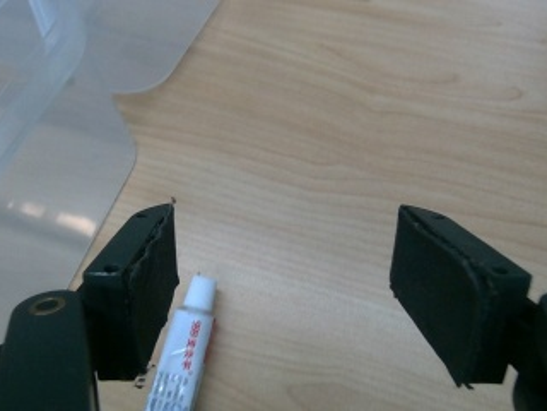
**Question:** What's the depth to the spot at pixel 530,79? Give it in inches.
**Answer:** 10.4 in

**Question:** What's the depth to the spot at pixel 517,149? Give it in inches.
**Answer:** 9.5 in

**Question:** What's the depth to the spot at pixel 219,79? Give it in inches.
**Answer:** 10.3 in

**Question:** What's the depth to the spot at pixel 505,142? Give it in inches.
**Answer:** 9.6 in

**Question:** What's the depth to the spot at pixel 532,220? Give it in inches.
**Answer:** 8.8 in

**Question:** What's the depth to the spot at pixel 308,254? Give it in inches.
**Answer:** 8.3 in

